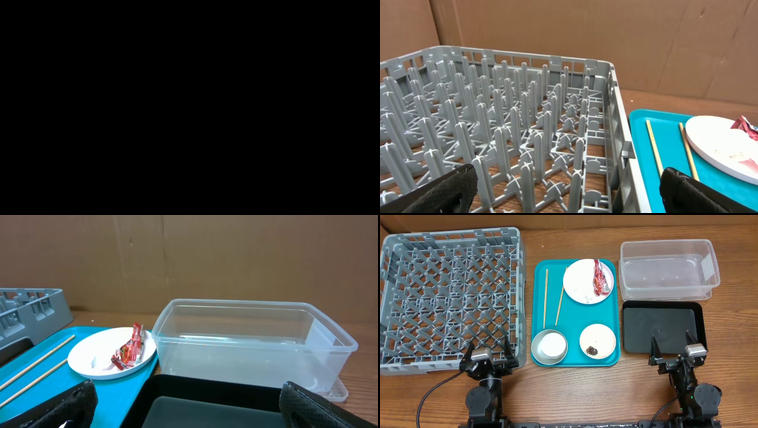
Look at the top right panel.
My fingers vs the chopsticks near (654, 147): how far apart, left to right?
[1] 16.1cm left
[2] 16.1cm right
2
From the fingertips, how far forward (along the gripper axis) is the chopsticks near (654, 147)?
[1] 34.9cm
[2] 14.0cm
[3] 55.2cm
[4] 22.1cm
4
